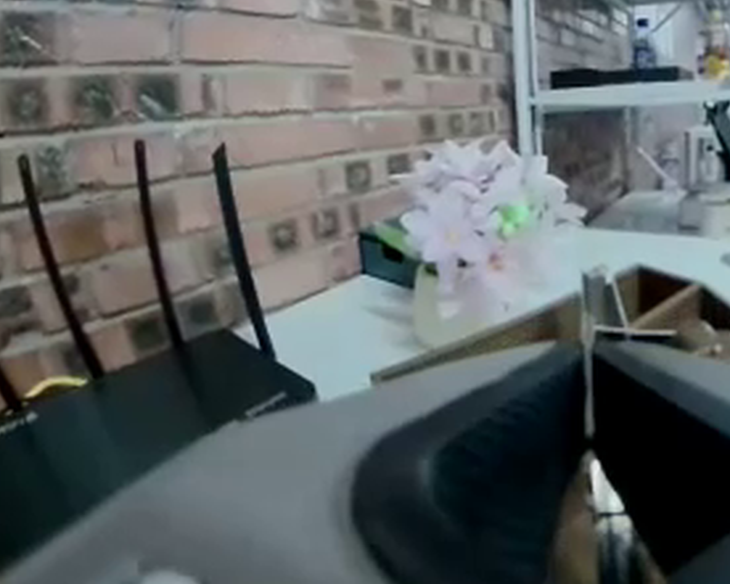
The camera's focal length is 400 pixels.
**Question:** Pixel (472, 302) vs pixel (218, 350): is the first one nearer the camera? Write 1 for yes and 0 for no.
**Answer:** 1

**Question:** How far back from the lens is pixel (710, 233)?
**Answer:** 644 millimeters

**Question:** Is pixel (519, 175) less than 200 millimeters away from where the picture was taken? Write 1 for yes and 0 for no.
**Answer:** 0

**Question:** What's the camera's distance to pixel (363, 75)?
**Answer:** 551 millimeters

**Question:** Is it pixel (585, 62) or pixel (649, 204) that's closer to the camera?
**Answer:** pixel (585, 62)

